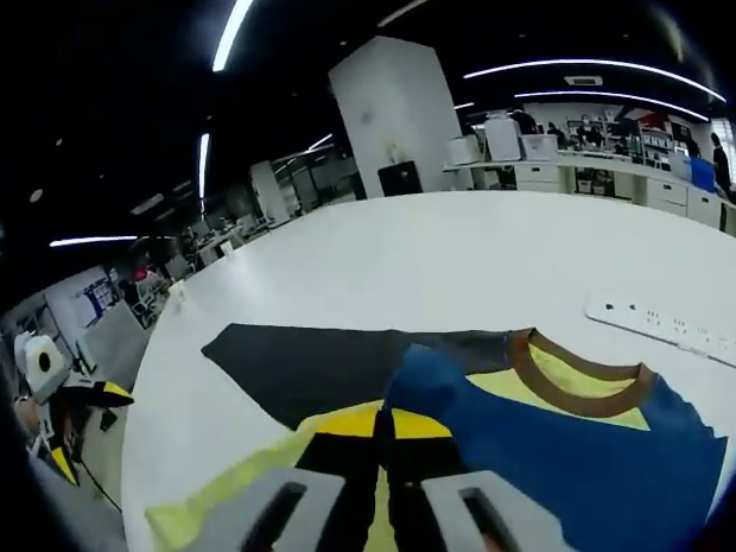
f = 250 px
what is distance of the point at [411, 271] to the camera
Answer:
39.2 cm
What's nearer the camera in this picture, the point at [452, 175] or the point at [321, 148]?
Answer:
The point at [452, 175]
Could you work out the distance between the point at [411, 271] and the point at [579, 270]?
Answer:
25.9 cm
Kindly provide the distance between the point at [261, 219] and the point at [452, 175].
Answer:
447.8 cm
